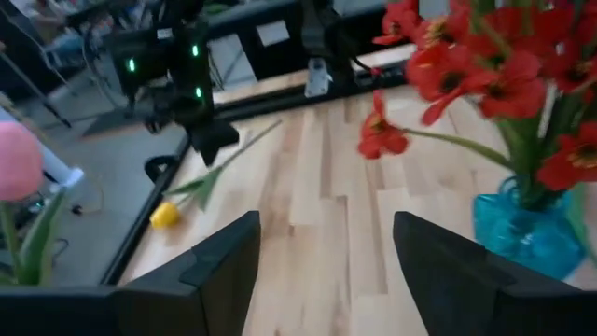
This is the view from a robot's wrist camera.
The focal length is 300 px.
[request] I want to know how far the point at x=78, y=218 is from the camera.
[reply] 2150 millimeters
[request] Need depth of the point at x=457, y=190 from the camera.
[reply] 405 millimeters
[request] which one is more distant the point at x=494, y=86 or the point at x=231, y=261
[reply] the point at x=494, y=86
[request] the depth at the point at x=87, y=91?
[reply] 4228 millimeters
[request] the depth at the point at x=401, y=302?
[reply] 325 millimeters
